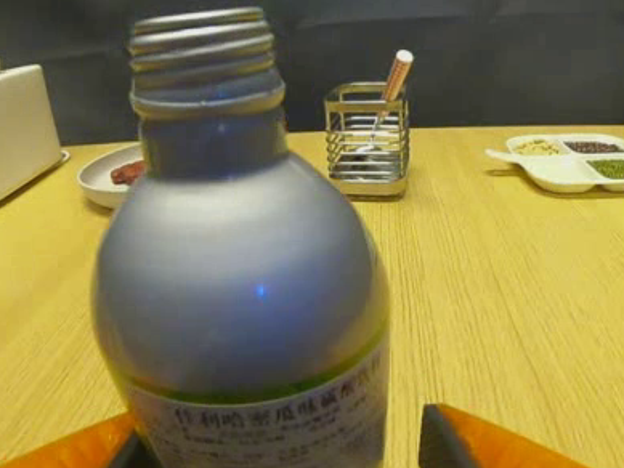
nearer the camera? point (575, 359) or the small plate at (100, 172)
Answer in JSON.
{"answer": "point (575, 359)"}
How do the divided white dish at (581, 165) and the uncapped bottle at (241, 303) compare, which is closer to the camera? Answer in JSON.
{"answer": "uncapped bottle"}
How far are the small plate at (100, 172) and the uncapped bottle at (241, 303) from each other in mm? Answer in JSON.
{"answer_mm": 534}
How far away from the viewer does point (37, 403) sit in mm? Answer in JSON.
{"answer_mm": 231}
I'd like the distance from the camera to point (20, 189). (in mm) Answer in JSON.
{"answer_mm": 592}
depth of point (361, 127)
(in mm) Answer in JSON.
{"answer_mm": 461}
